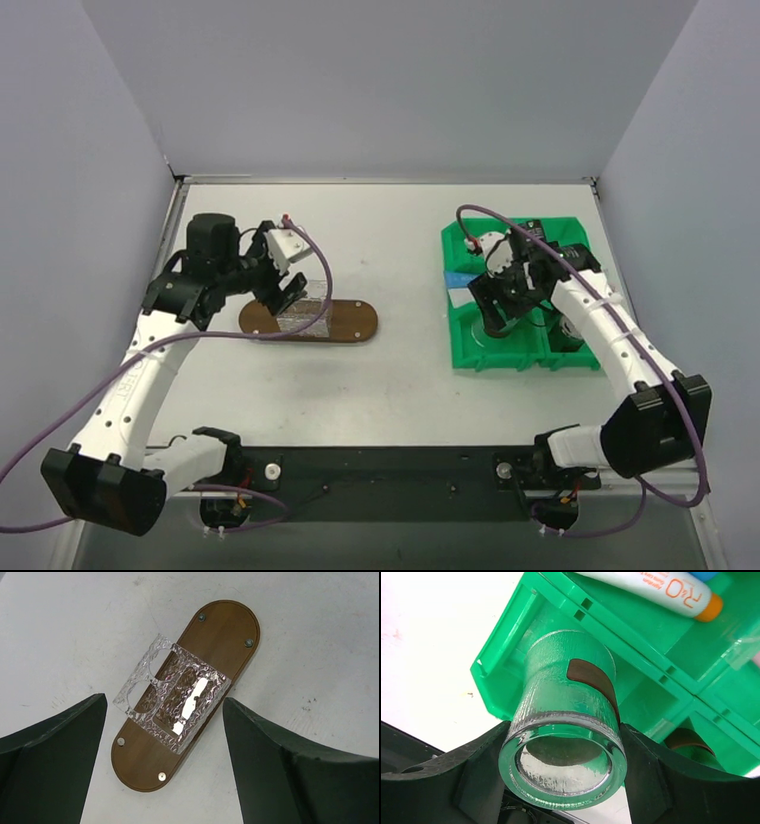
Question: Which way is the tray near (225, 637) from the fingertips, left or right, and how far in millimetres?
Answer: 77 right

Question: How much does the wrist need to advance for the fingertips to be even with the tray near (225, 637) in millimetres?
Answer: 184

